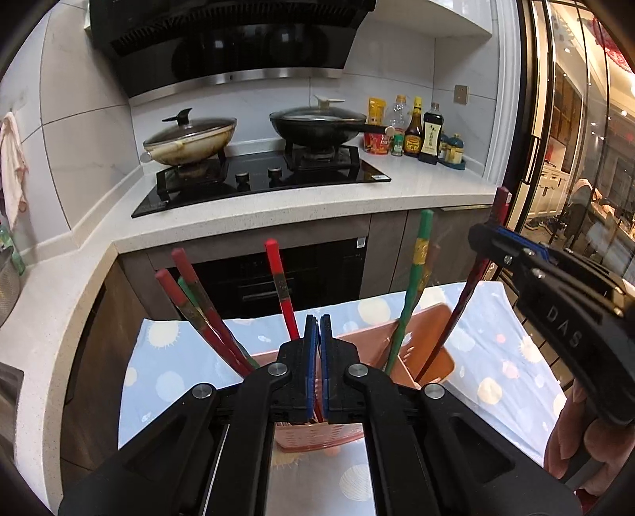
Query: How far from the camera would you say the blue dotted tablecloth located at (x=171, y=381) is? (in m)
Result: ~0.264 m.
Query: How far from the camera would you say the pink slotted utensil basket located at (x=433, y=349) is? (in m)
Result: ~0.226 m.
Query: How far from the camera would you say the spot at pixel (x=323, y=268) is? (in m)
Result: ~0.699 m.
Query: How far from the camera would you say the spot at pixel (x=222, y=333) is? (in m)
Result: ~0.135 m.
Query: How far from the camera would you say the spot at pixel (x=380, y=361) is? (in m)
Result: ~0.211 m.
Query: How far from the camera would you say the spot at pixel (x=164, y=140) is? (in m)
Result: ~0.534 m.
